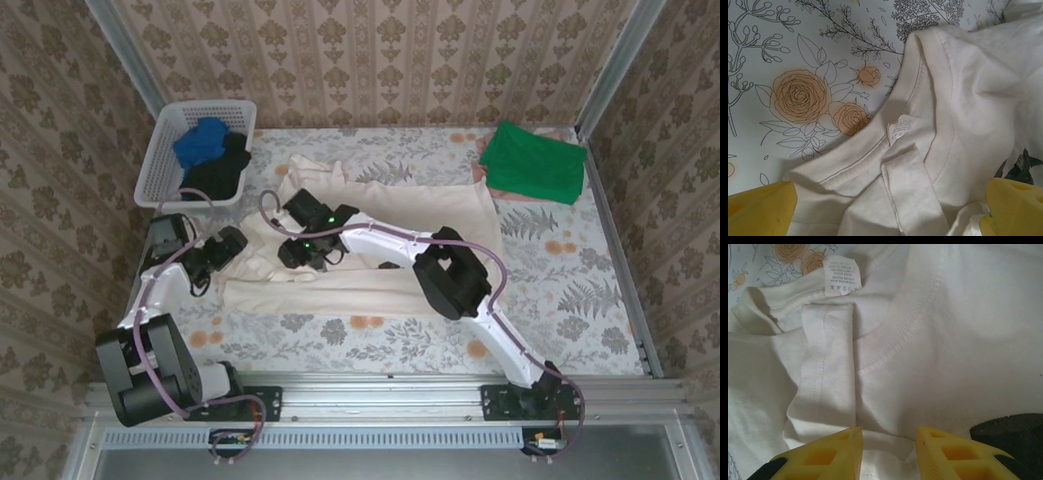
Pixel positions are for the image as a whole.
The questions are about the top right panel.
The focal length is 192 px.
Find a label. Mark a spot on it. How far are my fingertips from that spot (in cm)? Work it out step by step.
Where the fingertips would meet: at (891, 188), depth ≈ 9.4 cm
Label: at (900, 128), depth ≈ 17.5 cm
Forward = object depth − fingertip depth = 17.5 − 9.4 = 8.1 cm
Right of the fingertips ≈ 1.0 cm
Down from the fingertips ≈ -2.5 cm
Total distance = √(forward² + right² + down²) = √(8.1² + 1.0² + (-2.5)²) = 8.5 cm
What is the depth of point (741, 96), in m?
0.12
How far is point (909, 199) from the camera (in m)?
0.18
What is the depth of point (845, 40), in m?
0.15
